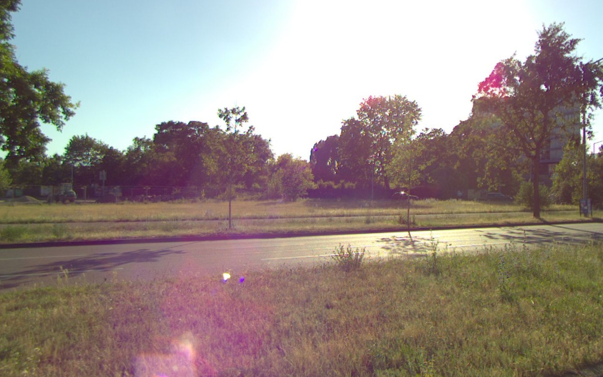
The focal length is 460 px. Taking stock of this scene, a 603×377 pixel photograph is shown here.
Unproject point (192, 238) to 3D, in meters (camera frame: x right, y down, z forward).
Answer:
(-3.81, 1.67, 16.15)

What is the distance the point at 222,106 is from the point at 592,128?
74.4ft

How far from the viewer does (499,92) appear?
27.5m

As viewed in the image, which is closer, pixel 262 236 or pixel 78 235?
pixel 78 235

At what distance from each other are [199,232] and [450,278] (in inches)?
459

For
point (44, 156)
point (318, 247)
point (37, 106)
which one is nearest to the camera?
point (318, 247)

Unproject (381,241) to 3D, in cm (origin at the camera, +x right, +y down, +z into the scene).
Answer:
(254, 162, 1493)

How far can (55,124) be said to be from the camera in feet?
47.1

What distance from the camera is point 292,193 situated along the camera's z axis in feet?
210

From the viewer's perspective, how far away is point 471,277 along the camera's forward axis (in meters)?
6.41

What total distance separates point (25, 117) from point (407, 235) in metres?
13.2

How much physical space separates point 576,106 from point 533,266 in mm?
25284

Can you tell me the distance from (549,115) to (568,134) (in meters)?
1.54

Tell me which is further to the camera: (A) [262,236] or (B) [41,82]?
(A) [262,236]

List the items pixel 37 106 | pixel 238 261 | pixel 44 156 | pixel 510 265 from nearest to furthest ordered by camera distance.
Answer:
pixel 510 265 < pixel 238 261 < pixel 37 106 < pixel 44 156

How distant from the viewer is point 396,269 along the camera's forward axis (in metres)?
7.03

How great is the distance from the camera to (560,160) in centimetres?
5411

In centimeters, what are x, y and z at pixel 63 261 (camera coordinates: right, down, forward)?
(-537, 158, 1040)

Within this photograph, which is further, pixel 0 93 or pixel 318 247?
pixel 0 93

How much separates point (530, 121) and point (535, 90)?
1.71 meters

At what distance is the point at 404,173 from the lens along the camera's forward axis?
23.4 m

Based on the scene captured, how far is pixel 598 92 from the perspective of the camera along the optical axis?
26.4 meters

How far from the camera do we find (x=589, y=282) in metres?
6.28
